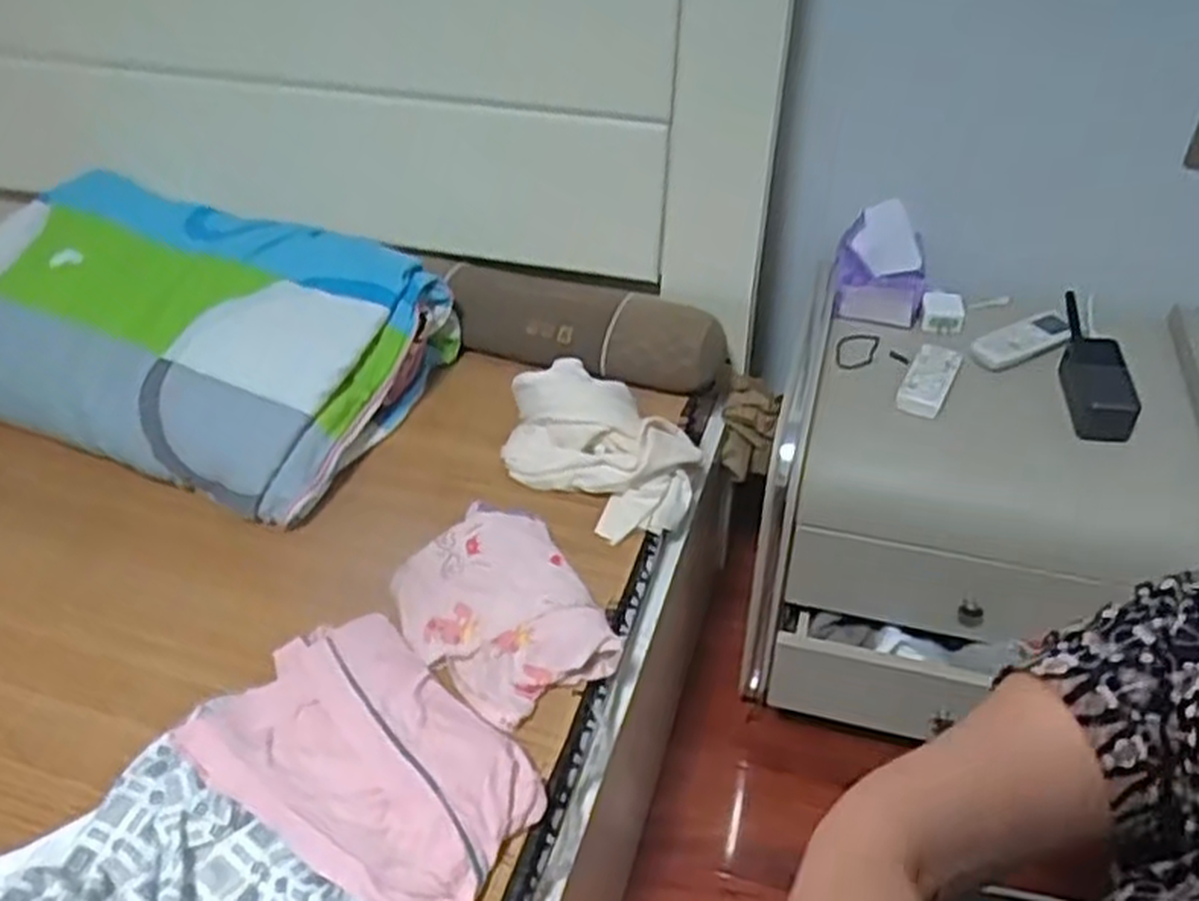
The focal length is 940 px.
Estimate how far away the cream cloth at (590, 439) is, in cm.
104.6
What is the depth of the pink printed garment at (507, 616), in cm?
90.1
